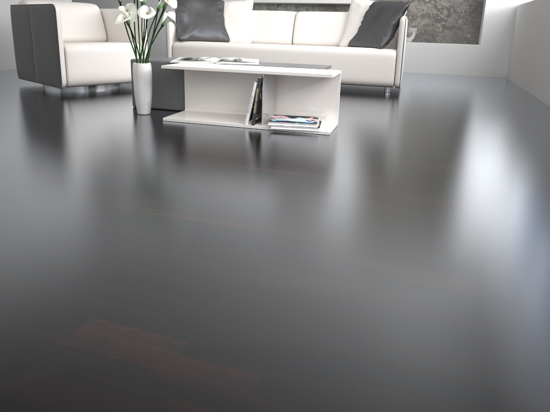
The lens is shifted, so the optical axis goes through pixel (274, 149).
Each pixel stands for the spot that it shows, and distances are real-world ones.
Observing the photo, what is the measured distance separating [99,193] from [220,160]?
556 mm

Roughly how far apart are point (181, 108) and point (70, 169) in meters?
1.30

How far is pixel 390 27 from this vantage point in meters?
4.09

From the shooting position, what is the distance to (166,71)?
300 centimetres

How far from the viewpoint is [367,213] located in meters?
1.44

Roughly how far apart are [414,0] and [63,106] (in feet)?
16.1

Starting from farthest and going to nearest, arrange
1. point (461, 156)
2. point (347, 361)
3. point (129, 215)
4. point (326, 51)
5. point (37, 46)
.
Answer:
point (326, 51)
point (37, 46)
point (461, 156)
point (129, 215)
point (347, 361)

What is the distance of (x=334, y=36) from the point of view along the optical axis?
4.69 metres

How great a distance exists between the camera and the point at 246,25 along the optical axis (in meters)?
4.86

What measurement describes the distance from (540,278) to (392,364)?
509 mm

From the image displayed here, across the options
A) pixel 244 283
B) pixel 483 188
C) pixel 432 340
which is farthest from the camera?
pixel 483 188

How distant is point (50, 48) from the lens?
3.52 metres

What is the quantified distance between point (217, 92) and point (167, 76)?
362 mm

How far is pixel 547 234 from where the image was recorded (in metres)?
1.32

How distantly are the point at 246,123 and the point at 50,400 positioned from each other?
1967 mm

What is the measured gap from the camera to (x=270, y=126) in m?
2.56

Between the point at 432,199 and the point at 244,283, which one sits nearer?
the point at 244,283

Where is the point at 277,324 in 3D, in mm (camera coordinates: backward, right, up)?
(-890, 6, -330)

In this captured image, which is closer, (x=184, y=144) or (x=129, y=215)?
(x=129, y=215)

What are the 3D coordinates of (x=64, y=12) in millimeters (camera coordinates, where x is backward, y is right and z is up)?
(-4032, -1797, 1167)

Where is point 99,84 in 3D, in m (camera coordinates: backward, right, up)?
(-3.76, -1.39, 0.52)

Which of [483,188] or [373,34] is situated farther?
[373,34]

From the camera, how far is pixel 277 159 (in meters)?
2.00
